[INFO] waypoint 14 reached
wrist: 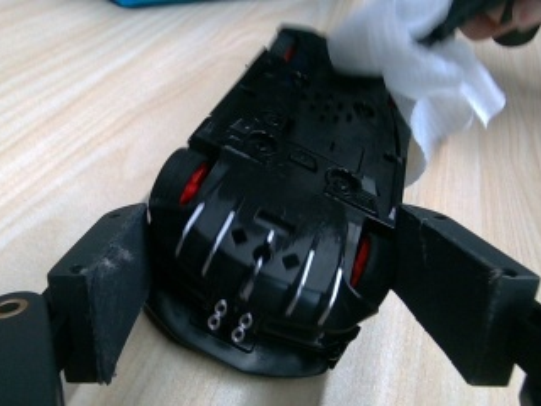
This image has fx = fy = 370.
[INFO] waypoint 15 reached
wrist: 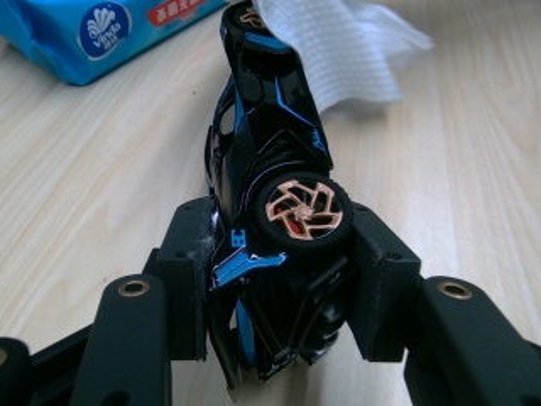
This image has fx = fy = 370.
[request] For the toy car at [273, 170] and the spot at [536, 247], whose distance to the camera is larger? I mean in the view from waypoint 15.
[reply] The spot at [536, 247]
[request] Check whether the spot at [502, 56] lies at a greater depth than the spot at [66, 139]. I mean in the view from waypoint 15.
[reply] Yes
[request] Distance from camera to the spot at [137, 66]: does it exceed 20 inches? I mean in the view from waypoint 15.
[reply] No
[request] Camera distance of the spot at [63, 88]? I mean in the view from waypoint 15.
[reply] 8.9 inches
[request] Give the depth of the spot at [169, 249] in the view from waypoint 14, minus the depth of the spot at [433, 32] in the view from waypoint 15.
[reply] -6.5 inches
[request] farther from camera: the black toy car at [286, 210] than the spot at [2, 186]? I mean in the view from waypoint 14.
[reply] No
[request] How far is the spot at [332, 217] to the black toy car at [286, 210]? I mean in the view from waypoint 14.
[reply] 0.4 inches
